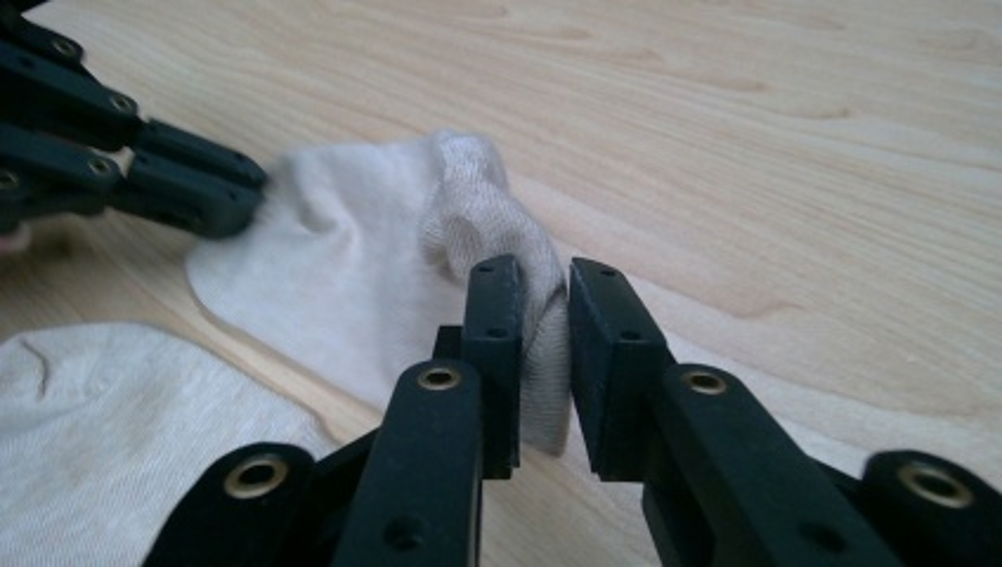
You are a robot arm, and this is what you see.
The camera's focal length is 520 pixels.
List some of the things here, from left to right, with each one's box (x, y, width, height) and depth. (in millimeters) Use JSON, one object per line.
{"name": "white fabric", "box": [0, 324, 336, 241], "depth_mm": 150}
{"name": "white fabric", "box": [187, 132, 383, 322], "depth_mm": 174}

